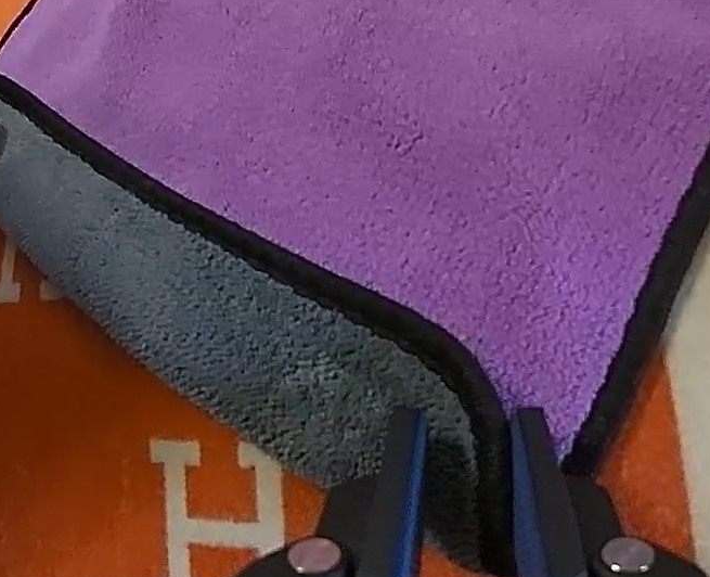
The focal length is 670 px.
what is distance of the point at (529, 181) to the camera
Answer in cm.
14.7

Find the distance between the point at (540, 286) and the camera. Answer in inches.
5.4

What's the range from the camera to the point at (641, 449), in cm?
12.6

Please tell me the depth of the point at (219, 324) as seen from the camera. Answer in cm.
16.0

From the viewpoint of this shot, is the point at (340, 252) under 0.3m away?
Yes.

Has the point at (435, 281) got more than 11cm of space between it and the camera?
Yes.

